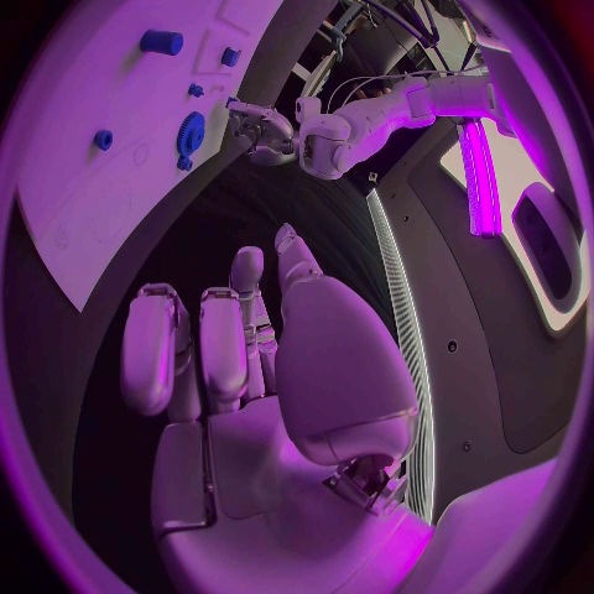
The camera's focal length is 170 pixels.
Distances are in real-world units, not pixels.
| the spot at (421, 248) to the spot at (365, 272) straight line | 79cm |
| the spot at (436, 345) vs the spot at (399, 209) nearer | the spot at (436, 345) |
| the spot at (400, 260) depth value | 163cm |
